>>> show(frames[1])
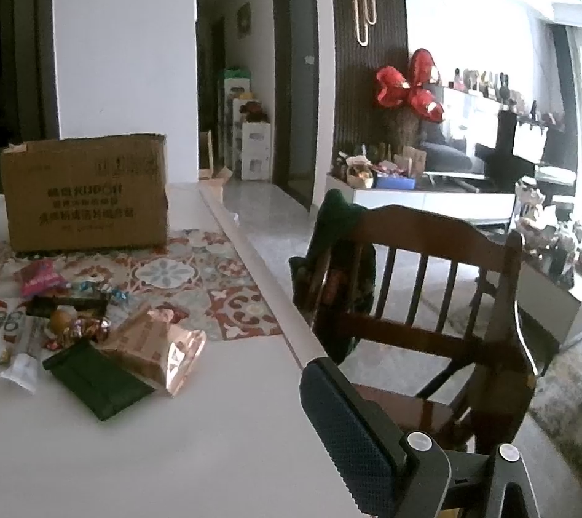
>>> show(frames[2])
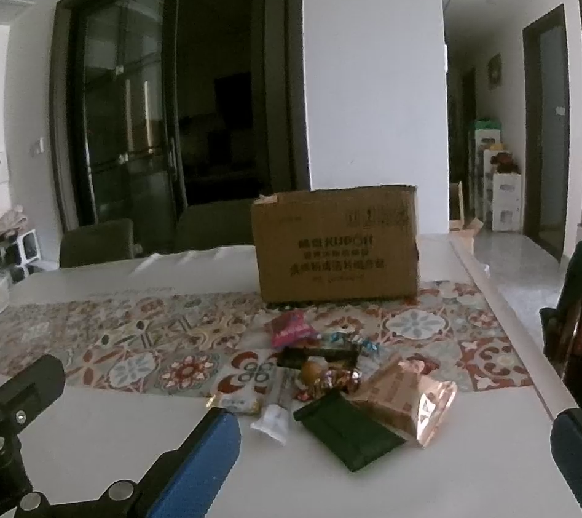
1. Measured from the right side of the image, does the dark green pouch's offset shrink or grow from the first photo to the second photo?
shrink
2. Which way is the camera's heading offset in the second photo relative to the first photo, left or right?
left
